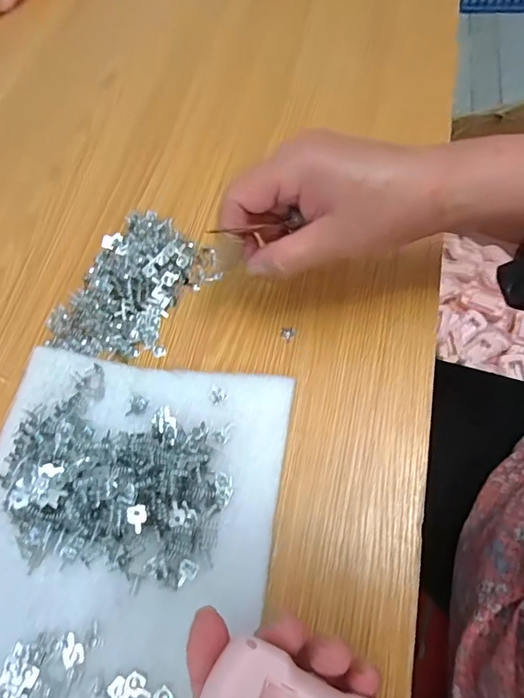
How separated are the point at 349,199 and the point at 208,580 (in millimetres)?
220

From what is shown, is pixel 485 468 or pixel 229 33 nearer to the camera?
pixel 485 468

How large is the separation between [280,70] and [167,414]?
0.92m

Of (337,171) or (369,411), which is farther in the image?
(369,411)

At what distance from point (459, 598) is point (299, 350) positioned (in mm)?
213

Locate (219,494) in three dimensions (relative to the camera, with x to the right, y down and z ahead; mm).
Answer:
(-25, 85, 265)

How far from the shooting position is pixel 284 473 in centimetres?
27.9

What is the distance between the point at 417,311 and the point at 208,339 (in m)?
0.15

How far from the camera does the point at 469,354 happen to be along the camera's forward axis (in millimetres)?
994

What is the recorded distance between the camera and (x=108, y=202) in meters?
0.42

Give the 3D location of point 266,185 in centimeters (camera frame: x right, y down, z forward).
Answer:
(0.2, -9.0, 26.6)

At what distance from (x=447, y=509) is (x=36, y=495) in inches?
16.38

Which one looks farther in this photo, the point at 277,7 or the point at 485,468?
the point at 277,7

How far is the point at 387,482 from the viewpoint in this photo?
0.28 m

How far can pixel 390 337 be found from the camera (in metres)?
0.33

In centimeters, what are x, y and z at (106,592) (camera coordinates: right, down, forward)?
(-8.6, 13.5, 24.4)

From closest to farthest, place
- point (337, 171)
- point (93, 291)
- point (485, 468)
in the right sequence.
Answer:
point (337, 171), point (93, 291), point (485, 468)

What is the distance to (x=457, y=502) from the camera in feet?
1.62

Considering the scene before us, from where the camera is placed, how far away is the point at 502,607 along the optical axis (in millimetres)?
290

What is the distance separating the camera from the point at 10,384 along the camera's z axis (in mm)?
323

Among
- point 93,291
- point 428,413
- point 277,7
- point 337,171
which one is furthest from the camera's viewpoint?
point 277,7

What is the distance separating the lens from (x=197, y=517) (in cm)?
25.5

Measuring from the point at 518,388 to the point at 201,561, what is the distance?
371 millimetres
